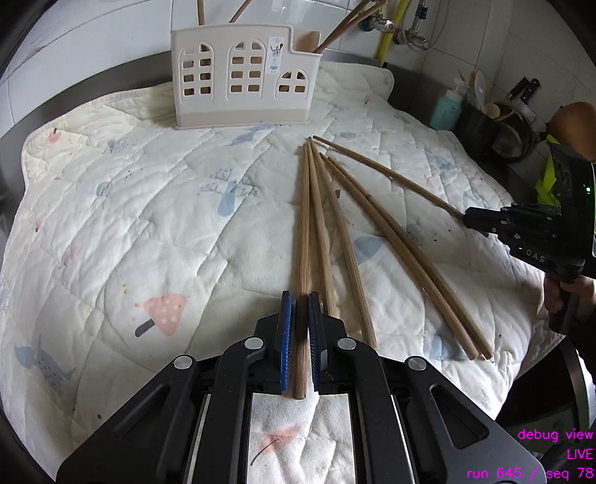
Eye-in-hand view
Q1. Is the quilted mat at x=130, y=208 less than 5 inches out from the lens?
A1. nope

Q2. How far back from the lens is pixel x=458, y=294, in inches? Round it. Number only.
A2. 6

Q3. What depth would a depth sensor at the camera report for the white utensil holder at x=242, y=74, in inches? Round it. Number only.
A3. 9

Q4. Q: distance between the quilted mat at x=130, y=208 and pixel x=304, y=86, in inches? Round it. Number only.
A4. 10

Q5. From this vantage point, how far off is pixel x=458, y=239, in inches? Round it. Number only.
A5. 7

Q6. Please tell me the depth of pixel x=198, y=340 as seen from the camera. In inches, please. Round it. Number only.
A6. 4

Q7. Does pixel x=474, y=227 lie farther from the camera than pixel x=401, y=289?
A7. yep

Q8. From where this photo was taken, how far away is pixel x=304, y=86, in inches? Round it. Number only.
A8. 10

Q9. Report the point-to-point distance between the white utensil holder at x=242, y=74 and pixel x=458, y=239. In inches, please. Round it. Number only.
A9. 12

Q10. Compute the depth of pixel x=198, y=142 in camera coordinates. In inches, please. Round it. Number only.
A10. 9

